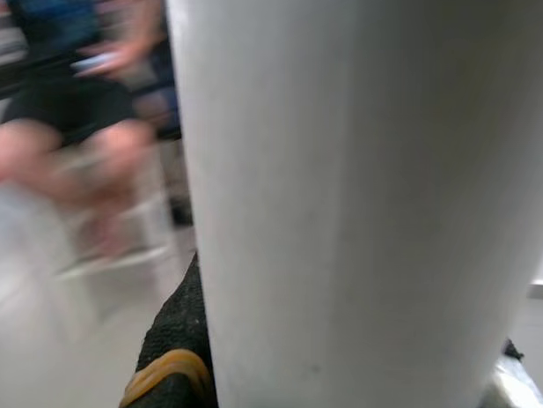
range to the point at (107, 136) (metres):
0.899
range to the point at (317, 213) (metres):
0.048
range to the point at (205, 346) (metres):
0.066
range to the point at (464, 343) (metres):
0.058
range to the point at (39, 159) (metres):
0.891
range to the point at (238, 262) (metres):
0.057
